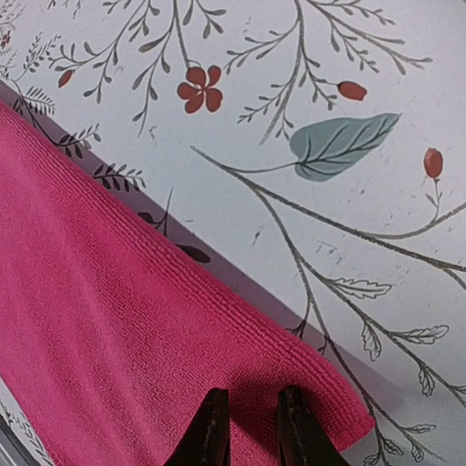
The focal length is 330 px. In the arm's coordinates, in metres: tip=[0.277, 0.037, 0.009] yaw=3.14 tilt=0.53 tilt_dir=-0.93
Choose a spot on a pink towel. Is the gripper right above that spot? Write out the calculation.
Pink towel: pixel (108, 334)
Where the gripper would land: (254, 398)
Error right in the image ≈ -0.059 m
Error up in the image ≈ 0.013 m
Image right, in the arm's axes = (cos(yaw), sin(yaw)) = (cos(3.14), sin(3.14)) = (-1.000, 0.002)
Image up, in the arm's axes = (-sin(yaw), cos(yaw)) = (-0.002, -1.000)
Move = error right * image right + error up * image up = -0.059 * (-1.000, 0.002) + 0.013 * (-0.002, -1.000) = (0.059, -0.013) m
New position = tip + move = (0.277, 0.037) + (0.059, -0.013) = (0.336, 0.024) m
Distance to move = sqrt(0.059^2 + (-0.013)^2) = 0.060 m
Lined up (within 0.02 m)? 0.060 >= 0.02, so no
